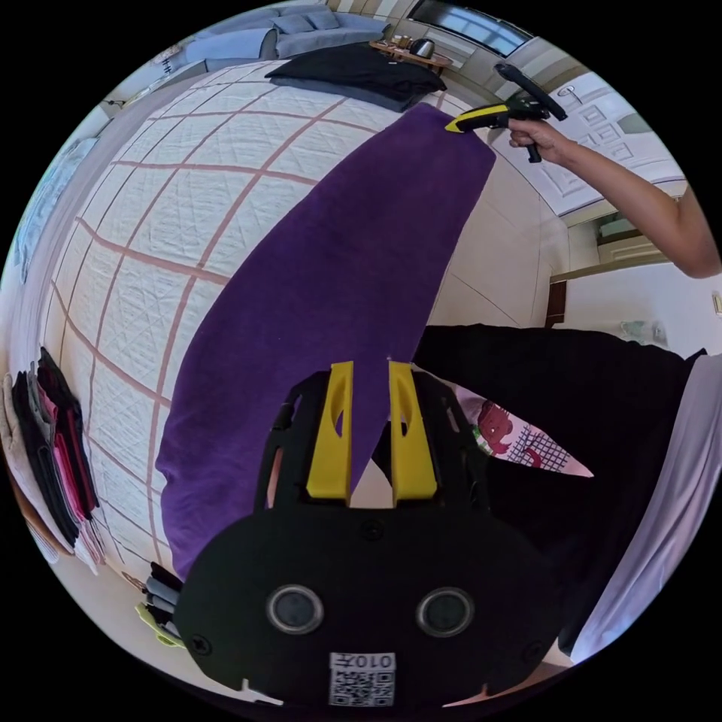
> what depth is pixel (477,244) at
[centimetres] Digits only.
107.7
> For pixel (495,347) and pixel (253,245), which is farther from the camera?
pixel (495,347)
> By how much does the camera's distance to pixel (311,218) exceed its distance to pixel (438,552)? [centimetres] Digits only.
17.6
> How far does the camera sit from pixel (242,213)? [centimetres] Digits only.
23.9
